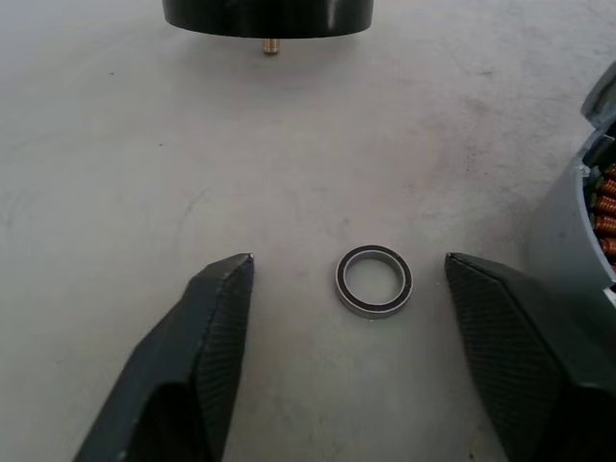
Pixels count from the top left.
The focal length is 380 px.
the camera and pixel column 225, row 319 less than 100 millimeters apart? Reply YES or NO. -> YES.
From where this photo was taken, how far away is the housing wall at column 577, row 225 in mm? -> 76 millimeters.
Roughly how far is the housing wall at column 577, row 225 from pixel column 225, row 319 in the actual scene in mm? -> 74 millimeters.
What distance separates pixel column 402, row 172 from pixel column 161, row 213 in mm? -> 80 millimeters.
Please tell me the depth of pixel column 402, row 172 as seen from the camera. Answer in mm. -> 127 millimeters.
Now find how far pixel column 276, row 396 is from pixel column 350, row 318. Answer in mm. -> 26 millimeters.
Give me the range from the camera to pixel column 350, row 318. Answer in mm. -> 97 millimeters.
